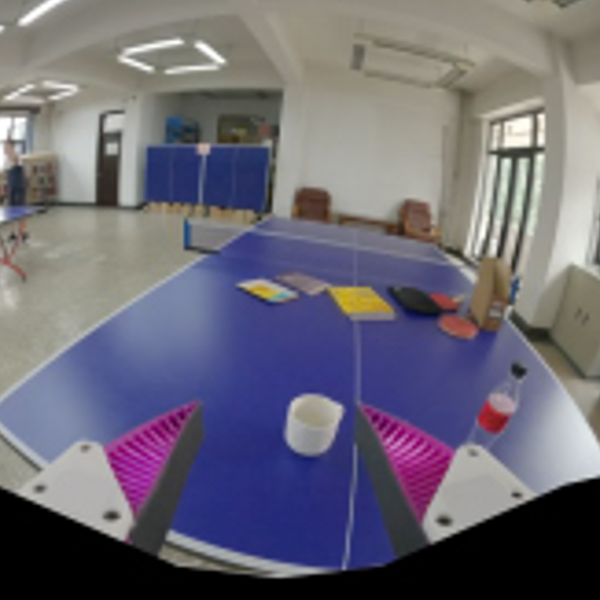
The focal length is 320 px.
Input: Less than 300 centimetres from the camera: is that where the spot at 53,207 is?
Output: No.
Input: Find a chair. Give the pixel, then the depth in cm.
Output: 417,219, 605 centimetres
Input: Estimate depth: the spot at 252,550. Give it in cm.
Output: 35 centimetres.
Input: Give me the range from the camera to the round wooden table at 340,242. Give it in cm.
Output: No round wooden table visible.
